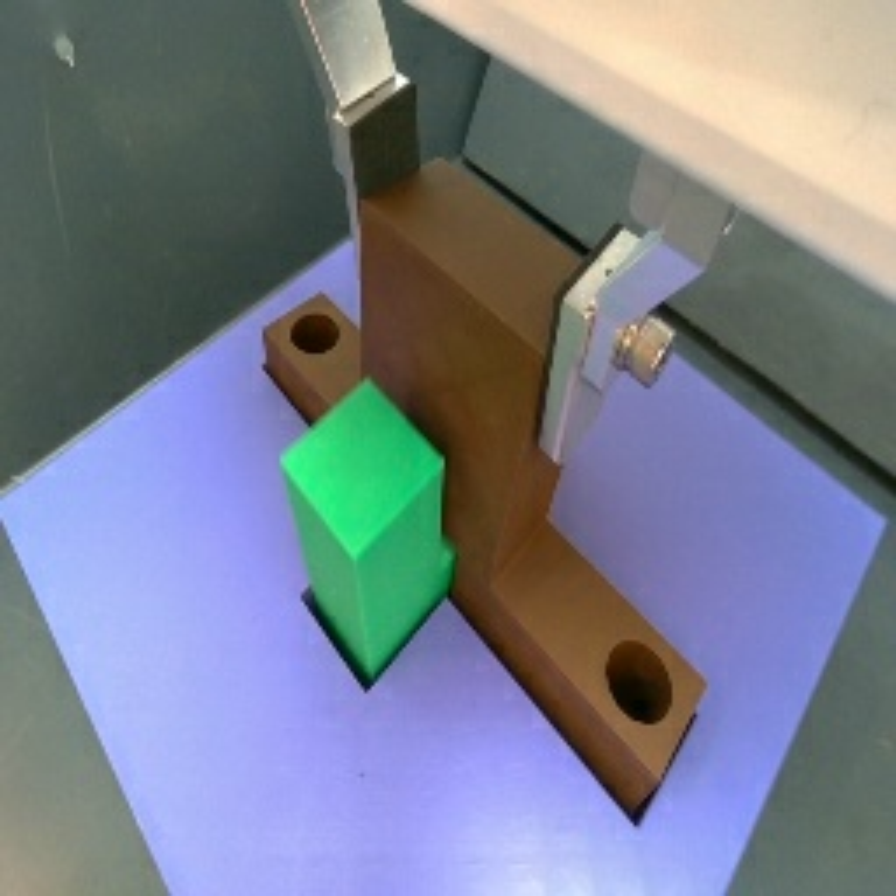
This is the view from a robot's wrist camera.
Farther one, the purple board or the green block?
the purple board
Set the gripper width for the green block: how wide is it (millimetres)? A rough figure will do.
39 mm
